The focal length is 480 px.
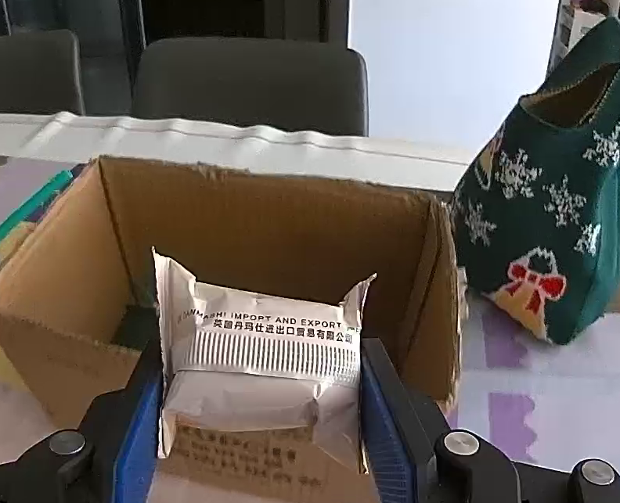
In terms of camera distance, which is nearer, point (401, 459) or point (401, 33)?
point (401, 459)

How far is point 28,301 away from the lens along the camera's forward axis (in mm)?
242

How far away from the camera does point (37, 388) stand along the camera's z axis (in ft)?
0.793

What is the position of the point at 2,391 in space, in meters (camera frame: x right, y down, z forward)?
(-0.243, 0.118, 0.320)

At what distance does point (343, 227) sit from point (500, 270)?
0.503 ft

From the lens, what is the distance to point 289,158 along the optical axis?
61.5 cm

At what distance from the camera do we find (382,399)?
92 millimetres

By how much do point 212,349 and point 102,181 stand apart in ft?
0.836

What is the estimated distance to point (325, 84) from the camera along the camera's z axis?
672 millimetres

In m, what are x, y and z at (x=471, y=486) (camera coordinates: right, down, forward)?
(0.026, 0.037, 0.066)

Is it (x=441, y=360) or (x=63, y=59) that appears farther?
(x=63, y=59)

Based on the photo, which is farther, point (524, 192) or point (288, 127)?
point (288, 127)

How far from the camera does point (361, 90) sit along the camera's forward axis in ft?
2.187

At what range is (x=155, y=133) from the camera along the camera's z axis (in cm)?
65.9

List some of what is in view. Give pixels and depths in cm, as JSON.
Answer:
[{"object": "silvery foil snack packet", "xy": [261, 348], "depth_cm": 10.2}]

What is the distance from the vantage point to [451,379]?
0.614 feet

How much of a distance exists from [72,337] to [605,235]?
0.368m

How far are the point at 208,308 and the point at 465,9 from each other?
1.338 metres
